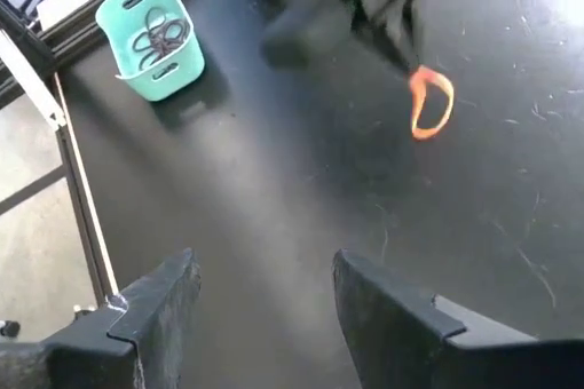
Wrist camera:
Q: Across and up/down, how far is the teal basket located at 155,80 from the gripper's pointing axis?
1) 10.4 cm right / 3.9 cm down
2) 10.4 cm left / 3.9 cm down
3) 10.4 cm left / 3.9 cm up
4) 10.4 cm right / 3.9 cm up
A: 3)
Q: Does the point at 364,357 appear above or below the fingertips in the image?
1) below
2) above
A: 1)
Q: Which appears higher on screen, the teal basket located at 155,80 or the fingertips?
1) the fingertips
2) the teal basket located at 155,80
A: 2)
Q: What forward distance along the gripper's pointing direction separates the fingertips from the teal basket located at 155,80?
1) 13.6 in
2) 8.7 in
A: 1)
